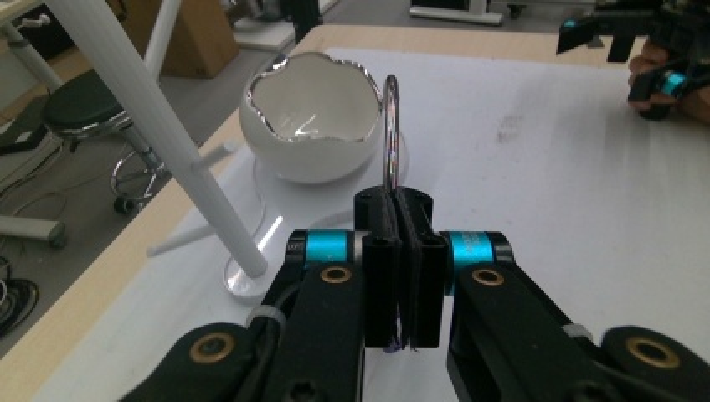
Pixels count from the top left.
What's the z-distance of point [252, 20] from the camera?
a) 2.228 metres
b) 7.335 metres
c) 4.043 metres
a
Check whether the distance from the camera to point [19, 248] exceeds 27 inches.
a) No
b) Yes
b
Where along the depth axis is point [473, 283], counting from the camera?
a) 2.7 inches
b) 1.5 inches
a
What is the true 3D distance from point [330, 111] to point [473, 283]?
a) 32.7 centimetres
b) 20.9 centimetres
a
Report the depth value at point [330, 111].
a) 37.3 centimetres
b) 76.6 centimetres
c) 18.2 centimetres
a
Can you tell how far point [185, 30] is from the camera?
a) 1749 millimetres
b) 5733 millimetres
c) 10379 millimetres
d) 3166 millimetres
a
